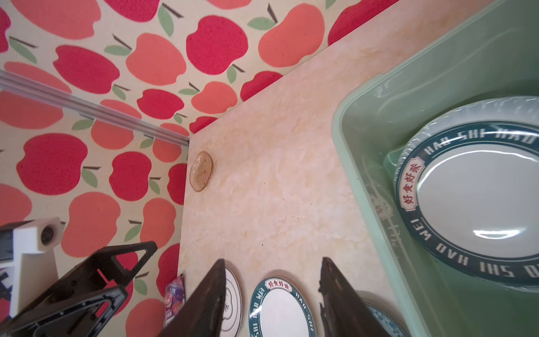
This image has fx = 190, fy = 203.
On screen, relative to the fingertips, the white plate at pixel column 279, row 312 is lower.
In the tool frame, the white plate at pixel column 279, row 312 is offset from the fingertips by 20 millimetres to the right, 383 millimetres down and 178 millimetres forward.
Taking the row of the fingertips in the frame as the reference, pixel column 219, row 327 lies below it.
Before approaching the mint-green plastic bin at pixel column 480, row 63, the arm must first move 239 millimetres to the right and 87 millimetres up.
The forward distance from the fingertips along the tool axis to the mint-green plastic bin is 180 millimetres.
